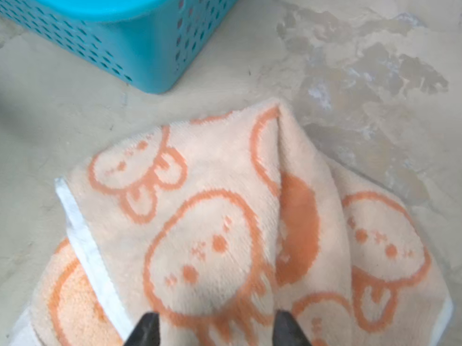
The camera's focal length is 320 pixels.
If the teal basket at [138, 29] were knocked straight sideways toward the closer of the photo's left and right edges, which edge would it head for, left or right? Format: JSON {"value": "left"}
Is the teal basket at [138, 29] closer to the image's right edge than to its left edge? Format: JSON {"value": "no"}
